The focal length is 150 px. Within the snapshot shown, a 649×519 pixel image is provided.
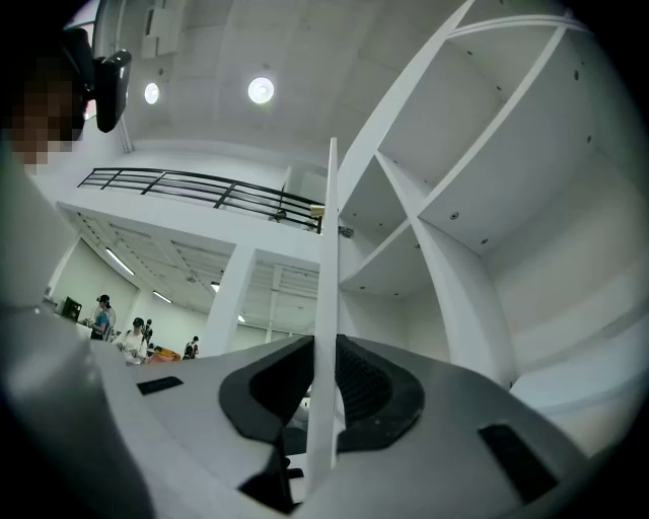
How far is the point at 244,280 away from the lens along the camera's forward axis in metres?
1.41

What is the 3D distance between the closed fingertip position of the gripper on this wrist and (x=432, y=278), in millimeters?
136

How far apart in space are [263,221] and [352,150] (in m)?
1.43

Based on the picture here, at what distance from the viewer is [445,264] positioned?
16.3 centimetres

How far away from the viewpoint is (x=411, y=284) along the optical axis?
387 millimetres

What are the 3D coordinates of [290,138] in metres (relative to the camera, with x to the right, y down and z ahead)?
(-0.762, -2.660, 2.792)

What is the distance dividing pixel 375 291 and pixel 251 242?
1.54m

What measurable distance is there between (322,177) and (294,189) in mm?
816

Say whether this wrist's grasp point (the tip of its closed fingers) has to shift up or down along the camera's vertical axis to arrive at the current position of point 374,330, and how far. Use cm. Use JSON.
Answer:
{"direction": "down", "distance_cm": 14.3}

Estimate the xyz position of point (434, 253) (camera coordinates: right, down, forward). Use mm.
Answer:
(133, -7, 164)

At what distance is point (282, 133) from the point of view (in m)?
2.68

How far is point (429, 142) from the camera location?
327 millimetres

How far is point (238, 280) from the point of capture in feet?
4.42

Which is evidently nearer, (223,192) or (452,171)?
(452,171)

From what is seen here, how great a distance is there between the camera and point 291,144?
9.517ft

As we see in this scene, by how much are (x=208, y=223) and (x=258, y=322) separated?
3904 mm

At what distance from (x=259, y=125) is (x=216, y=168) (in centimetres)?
132.7

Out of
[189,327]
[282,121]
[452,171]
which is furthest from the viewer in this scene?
[189,327]

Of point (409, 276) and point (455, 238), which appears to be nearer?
point (455, 238)

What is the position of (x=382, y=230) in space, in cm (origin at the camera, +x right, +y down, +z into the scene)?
(25.2, -12.9, 64.4)

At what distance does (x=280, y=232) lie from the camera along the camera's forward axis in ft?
5.89

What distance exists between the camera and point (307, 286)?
283.4 cm

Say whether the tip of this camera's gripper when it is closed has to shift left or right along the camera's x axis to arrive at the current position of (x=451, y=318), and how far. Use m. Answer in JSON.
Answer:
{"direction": "right", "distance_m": 0.128}

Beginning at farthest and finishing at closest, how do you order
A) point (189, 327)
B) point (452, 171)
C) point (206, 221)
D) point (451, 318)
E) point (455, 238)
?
point (189, 327)
point (206, 221)
point (455, 238)
point (452, 171)
point (451, 318)

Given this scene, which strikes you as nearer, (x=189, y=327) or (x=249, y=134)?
(x=249, y=134)

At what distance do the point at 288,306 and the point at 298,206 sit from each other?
2.40 metres

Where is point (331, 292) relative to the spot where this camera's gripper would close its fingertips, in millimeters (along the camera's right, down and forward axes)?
(11, -27, 14)
